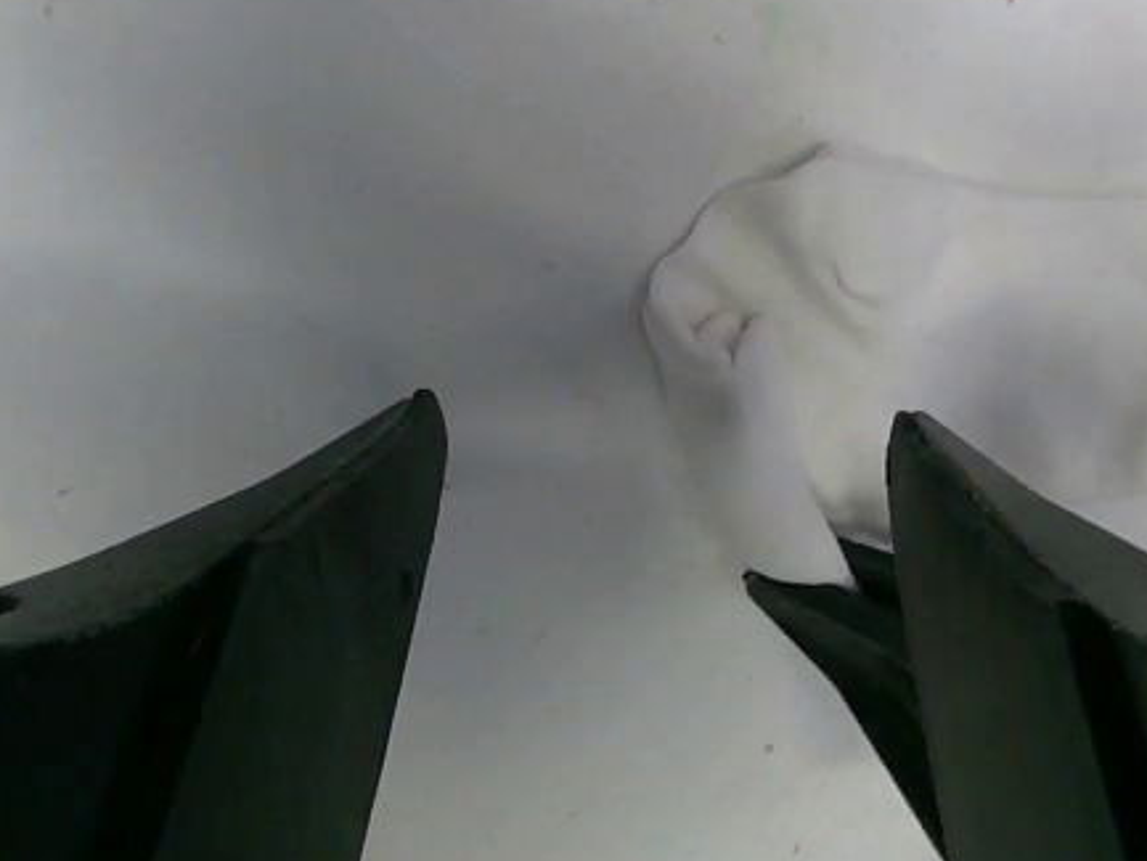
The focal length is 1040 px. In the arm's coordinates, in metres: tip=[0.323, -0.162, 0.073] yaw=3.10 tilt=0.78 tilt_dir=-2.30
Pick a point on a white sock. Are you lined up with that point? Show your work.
White sock: at (1113, 340)
Where the gripper would land if lowered straight down: (506, 312)
Error right in the picture ≈ 0.180 m
Error up in the picture ≈ -0.036 m
Picture right, in the arm's axes = (cos(yaw), sin(yaw)) = (cos(3.10), sin(3.10)) = (-0.999, 0.042)
Picture up, in the arm's axes = (-sin(yaw), cos(yaw)) = (-0.042, -0.999)
Move = error right × picture right + error up × picture up = 0.180 × (-0.999, 0.042) + (-0.036) × (-0.042, -0.999) = (-0.178, 0.044) m
Goal = tip + move = (0.323, -0.162) + (-0.178, 0.044) = (0.145, -0.118) m
Length of the move = √((-0.178)² + 0.044²) = 0.183 m
Lined up (within 0.02 m)? 0.183 ≥ 0.02, so no
